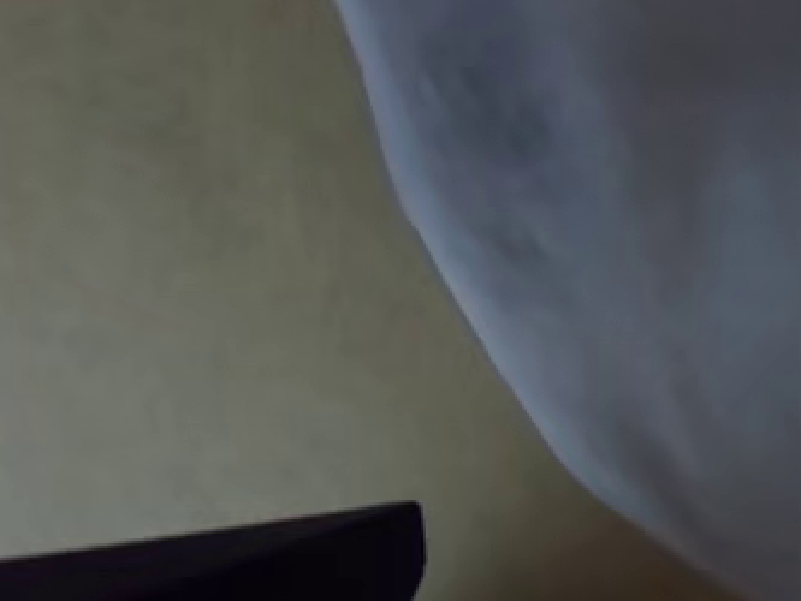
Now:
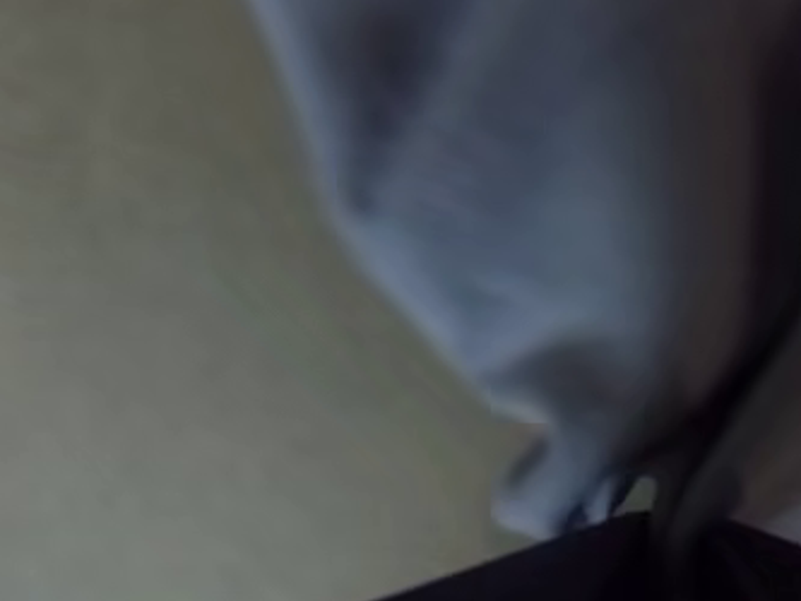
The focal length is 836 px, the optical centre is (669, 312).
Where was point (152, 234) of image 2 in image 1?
[252, 187]
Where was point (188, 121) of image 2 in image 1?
[287, 106]
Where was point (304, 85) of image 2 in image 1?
[377, 84]
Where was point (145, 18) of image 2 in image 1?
[257, 31]
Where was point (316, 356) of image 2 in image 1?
[372, 277]
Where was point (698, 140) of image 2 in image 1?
[645, 125]
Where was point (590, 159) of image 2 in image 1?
[573, 137]
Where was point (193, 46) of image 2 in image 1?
[294, 54]
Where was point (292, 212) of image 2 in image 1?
[362, 172]
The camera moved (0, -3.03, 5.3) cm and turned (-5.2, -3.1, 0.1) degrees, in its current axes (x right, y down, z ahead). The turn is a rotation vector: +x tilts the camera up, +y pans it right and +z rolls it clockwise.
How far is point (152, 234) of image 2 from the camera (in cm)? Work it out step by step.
In image 1: (252, 187)
Lens distortion: too large to triangulate
Estimated depth ≈ 11.6 cm
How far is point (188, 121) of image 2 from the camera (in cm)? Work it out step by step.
In image 1: (287, 106)
Lens distortion: too large to triangulate
Estimated depth ≈ 11.2 cm
